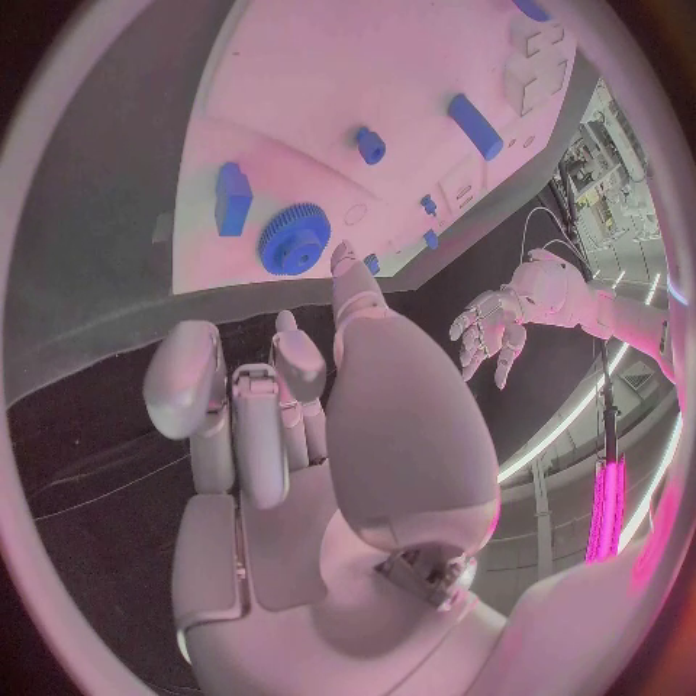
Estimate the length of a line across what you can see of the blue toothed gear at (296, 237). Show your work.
Actual size ≈ 5.5 cm
Opposite edges: (266, 268), (322, 212)
Apparent size = √((322 - 266)² + (268 - 212)²) = 79 px
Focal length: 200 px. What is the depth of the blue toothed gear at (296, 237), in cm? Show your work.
Distance from the camera = focal length × actual size / apparent size = 200 × 5.5 / 79 = 13.9 cm
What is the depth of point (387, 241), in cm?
25.4
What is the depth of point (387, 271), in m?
0.369
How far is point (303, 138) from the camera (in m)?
0.076
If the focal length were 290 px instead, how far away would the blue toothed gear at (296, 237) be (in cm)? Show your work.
Distance from the camera = focal length × actual size / apparent size = 290 × 5.5 / 79 = 20.2 cm
